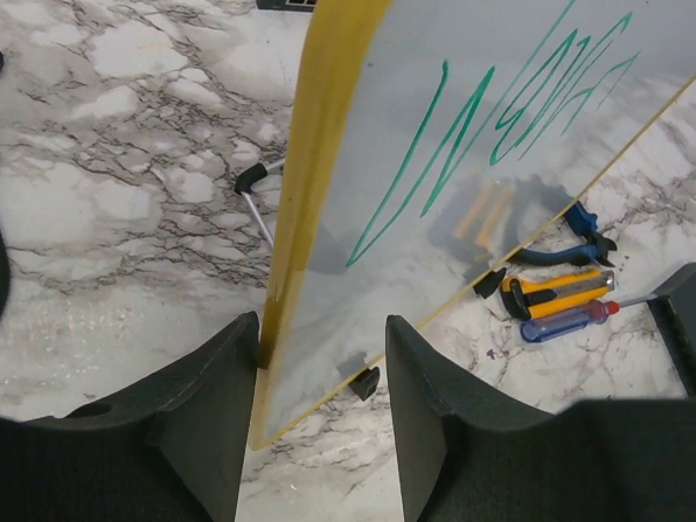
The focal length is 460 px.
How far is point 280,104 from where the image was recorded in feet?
1.11

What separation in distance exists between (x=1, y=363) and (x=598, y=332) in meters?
0.48

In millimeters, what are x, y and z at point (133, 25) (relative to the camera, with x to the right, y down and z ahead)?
(-142, -157, 301)

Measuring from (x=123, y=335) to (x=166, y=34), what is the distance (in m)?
0.20

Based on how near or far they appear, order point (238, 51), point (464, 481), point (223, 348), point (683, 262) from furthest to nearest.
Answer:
1. point (683, 262)
2. point (238, 51)
3. point (223, 348)
4. point (464, 481)

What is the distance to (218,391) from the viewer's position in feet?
0.33

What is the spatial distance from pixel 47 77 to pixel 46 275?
120 mm

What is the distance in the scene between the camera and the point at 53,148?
26.5cm

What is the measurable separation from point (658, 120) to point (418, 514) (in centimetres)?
65.7

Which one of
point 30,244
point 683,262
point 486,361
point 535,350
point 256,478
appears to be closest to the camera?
point 30,244

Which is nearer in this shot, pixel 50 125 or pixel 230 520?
pixel 230 520

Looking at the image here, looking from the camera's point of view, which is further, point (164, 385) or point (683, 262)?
point (683, 262)

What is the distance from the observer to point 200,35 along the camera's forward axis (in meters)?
0.32

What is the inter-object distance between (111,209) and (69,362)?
0.300 feet

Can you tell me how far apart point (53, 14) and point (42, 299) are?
17.7 centimetres

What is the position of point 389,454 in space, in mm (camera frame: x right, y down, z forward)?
(29, 138, 323)

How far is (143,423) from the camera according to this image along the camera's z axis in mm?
64

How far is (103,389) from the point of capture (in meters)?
0.25

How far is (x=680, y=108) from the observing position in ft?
1.99

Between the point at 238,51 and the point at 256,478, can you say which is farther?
the point at 238,51

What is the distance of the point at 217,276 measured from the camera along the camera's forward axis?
293 mm

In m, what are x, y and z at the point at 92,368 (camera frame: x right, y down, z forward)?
(-0.143, 0.060, 0.252)

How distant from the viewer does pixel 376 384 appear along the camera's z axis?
317mm
